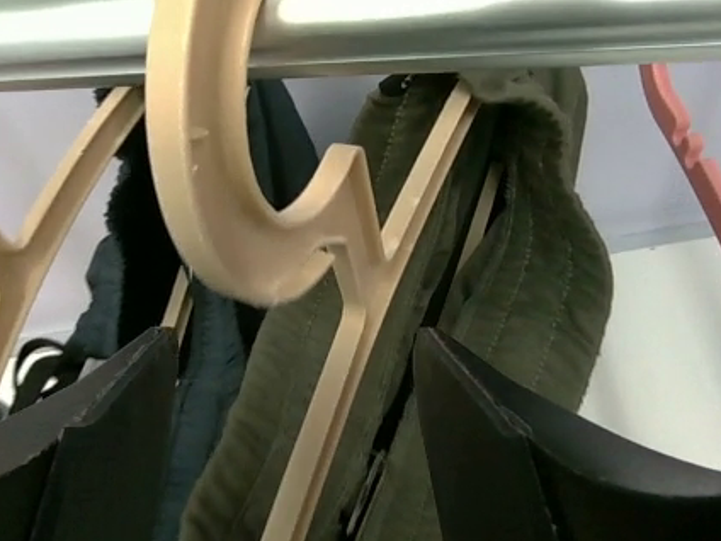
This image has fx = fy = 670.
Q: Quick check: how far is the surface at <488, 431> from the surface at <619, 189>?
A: 22.1 in
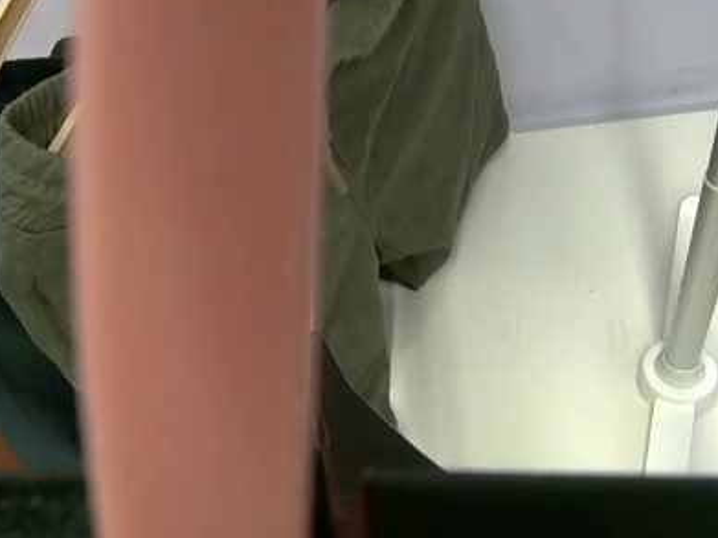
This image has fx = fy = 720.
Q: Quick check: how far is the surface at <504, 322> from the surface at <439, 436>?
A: 4.9 in
